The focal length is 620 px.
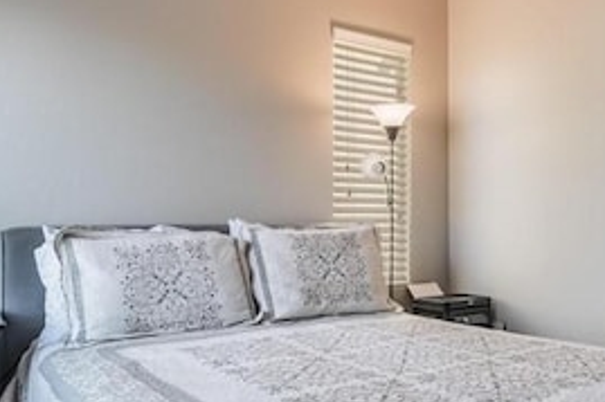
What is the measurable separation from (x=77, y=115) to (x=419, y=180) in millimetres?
2012

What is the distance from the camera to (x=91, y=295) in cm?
228

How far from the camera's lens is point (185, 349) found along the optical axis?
2.04 m

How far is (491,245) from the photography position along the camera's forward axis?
3.66m

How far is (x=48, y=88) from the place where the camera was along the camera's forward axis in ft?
9.15

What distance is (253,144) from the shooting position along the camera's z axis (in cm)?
328

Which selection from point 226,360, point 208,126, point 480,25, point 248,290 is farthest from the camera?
point 480,25

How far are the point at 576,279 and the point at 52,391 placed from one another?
2541 millimetres

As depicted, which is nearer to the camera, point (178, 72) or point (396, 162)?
point (178, 72)

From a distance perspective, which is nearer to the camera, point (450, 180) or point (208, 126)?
point (208, 126)

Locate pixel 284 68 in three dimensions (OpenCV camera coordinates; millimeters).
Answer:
(-81, -690, 3390)

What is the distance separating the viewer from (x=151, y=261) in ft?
7.88

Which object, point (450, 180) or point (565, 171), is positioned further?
point (450, 180)

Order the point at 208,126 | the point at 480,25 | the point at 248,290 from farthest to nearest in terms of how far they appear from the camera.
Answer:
the point at 480,25
the point at 208,126
the point at 248,290

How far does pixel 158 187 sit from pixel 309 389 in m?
1.73

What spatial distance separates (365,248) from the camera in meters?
2.89

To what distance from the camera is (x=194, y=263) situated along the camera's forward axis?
8.13 ft

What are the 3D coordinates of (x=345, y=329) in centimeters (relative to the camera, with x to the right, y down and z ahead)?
(17, 50, 237)

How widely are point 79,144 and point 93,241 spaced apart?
24.1 inches

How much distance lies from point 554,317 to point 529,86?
4.26 feet

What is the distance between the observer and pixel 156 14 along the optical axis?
3.05 m

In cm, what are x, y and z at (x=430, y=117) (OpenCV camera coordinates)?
(82, -51, 394)

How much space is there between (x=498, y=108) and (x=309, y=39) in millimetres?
1178
